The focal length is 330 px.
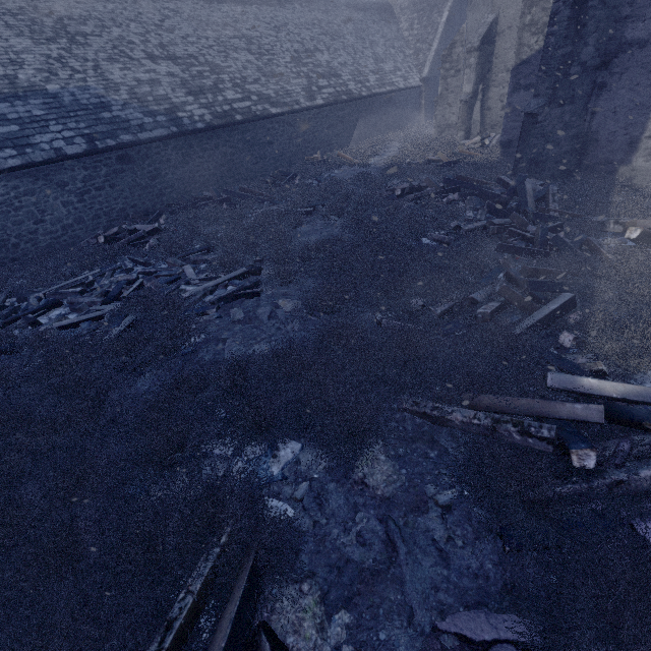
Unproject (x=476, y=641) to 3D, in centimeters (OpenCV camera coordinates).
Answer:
(103, 215, 222)

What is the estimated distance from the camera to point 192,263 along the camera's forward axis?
29.0ft

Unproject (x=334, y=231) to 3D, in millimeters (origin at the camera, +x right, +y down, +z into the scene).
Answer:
(251, -2730, 9445)

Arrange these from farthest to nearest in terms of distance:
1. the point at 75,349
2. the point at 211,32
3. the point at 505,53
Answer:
the point at 211,32, the point at 505,53, the point at 75,349

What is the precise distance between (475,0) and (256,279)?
59.9ft

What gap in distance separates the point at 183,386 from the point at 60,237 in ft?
33.3

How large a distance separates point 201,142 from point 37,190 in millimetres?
6223

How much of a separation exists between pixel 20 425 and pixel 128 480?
215 centimetres

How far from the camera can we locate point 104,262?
9.48 m

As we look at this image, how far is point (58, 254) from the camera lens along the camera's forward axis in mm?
10188

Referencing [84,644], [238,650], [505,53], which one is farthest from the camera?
[505,53]

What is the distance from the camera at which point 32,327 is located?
7.07m

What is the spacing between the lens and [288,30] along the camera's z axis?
64.6 ft

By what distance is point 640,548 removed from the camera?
2494mm

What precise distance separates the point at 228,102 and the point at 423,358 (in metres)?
15.7

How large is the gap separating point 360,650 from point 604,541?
196cm

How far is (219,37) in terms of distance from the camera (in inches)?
651

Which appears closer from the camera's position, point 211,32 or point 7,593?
point 7,593

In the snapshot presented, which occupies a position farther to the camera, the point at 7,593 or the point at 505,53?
the point at 505,53

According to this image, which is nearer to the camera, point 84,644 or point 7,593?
point 84,644

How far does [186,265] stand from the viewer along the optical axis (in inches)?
331

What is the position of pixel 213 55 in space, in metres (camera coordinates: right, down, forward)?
(-5.40, -12.98, 15.64)

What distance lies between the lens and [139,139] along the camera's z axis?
38.6 feet
